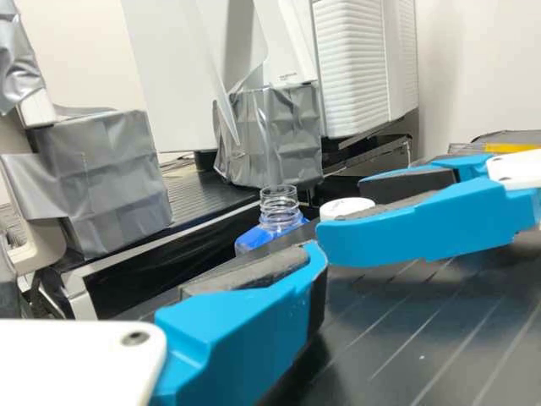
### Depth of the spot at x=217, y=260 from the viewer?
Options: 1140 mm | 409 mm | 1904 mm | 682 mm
409 mm

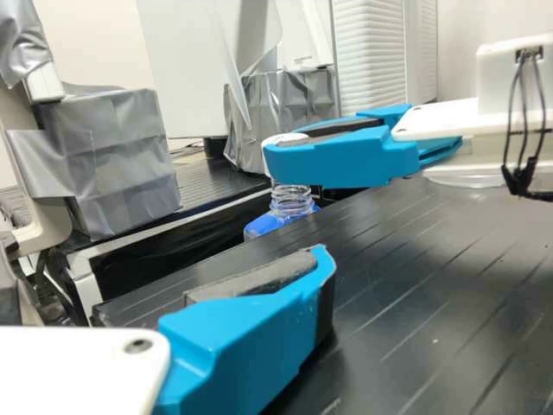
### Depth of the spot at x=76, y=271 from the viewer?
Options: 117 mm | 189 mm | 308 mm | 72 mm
308 mm

